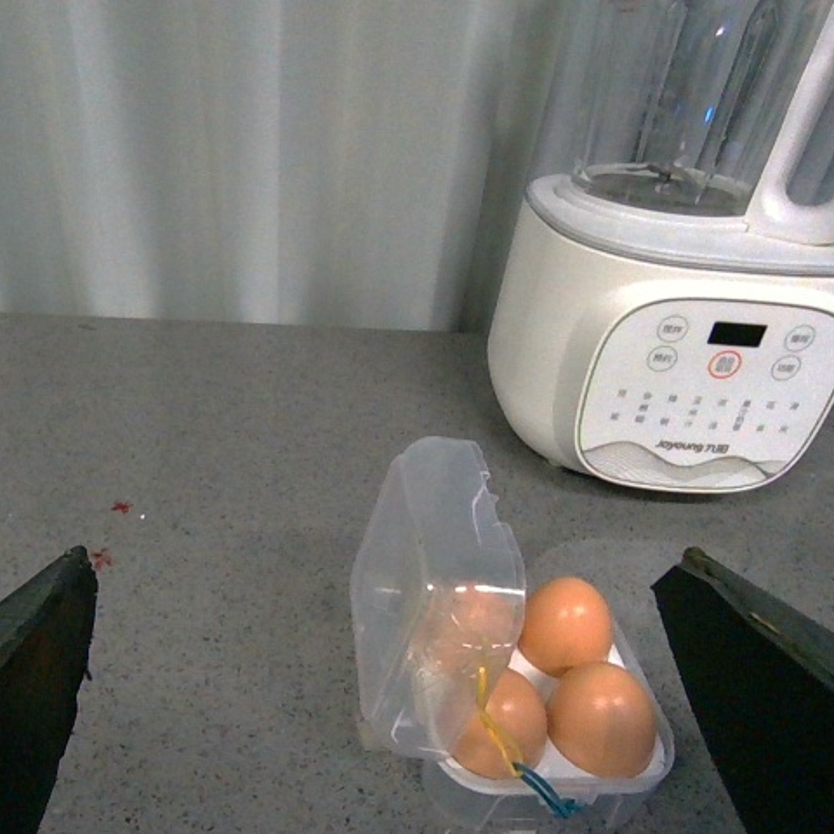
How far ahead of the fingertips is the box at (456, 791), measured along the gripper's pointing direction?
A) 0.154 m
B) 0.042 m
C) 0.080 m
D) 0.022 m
C) 0.080 m
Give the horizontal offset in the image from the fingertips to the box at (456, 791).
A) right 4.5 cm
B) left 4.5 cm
A) right 4.5 cm
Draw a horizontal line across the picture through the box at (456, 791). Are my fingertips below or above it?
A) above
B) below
A) above
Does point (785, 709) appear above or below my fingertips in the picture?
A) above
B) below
B) below
